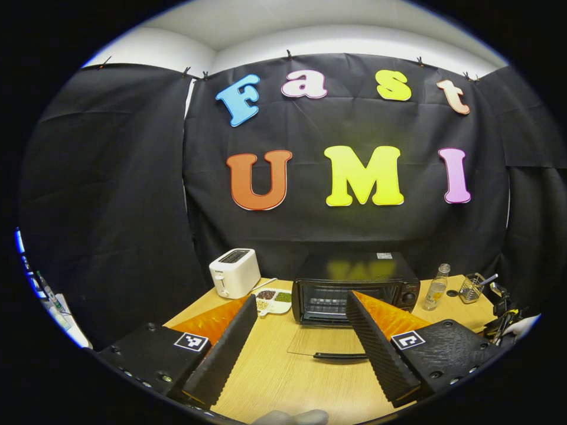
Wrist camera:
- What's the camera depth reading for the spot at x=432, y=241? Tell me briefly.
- I'd estimate 62.3 centimetres.
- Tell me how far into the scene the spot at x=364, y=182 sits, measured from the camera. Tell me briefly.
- Estimated at 72.2 centimetres.
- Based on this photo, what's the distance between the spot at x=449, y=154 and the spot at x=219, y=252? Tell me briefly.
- Just about 121.6 centimetres.
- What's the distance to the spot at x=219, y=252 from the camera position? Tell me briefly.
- Depth: 87.3 centimetres.
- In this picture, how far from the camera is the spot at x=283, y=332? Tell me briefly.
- I'd estimate 42.7 centimetres.
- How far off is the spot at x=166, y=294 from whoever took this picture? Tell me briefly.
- 65.3 centimetres.
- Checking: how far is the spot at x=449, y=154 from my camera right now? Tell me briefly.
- Approximately 56.6 centimetres.
